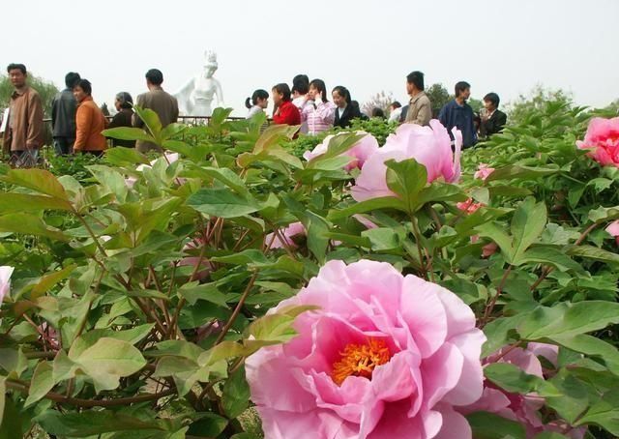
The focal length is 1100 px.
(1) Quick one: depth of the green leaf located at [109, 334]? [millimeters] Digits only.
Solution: 1094
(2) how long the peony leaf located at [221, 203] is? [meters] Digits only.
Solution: 0.077
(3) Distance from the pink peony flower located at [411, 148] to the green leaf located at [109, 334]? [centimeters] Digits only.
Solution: 40.4
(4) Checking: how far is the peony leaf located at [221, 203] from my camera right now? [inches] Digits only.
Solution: 46.5
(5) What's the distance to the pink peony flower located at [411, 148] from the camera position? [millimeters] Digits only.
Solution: 1255
